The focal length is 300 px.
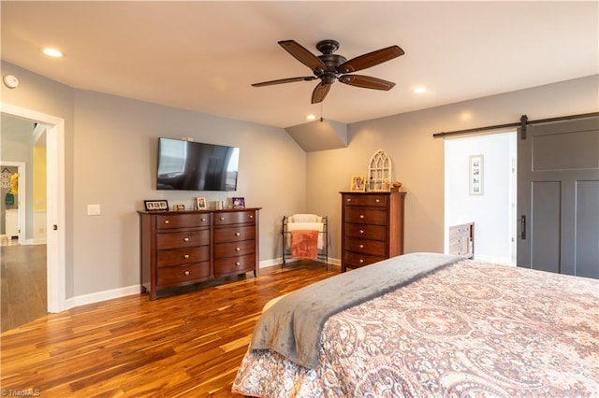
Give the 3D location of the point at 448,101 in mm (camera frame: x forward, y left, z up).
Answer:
(3828, -1913, 1253)

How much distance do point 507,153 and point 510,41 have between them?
11.2ft

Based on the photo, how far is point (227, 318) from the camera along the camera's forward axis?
3.06 metres

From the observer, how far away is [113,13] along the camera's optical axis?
1926 mm

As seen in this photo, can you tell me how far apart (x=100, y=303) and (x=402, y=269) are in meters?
3.40

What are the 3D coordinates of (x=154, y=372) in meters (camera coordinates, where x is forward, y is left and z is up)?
(2.14, 1.03, -1.24)

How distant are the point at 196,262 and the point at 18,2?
290cm

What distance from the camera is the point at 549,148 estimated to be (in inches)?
126

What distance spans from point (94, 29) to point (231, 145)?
2685 mm

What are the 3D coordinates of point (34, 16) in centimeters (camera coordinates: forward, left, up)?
(197, 175, 121)

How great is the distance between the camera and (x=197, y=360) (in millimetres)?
2295

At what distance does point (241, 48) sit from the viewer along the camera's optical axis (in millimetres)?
2389

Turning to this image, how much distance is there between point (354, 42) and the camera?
7.56 ft

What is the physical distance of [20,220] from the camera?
747 cm

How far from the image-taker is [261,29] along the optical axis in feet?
6.94

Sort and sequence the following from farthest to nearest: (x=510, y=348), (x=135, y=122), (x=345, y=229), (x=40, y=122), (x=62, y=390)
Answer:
(x=345, y=229) → (x=135, y=122) → (x=40, y=122) → (x=62, y=390) → (x=510, y=348)

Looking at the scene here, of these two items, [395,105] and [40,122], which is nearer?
[40,122]

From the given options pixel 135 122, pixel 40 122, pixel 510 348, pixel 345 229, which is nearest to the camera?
pixel 510 348

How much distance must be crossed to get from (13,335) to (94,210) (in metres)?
1.39

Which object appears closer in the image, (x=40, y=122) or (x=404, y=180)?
(x=40, y=122)

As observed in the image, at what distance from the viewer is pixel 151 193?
3955 millimetres

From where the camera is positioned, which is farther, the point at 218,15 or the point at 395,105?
the point at 395,105

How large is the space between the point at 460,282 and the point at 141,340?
8.53 ft
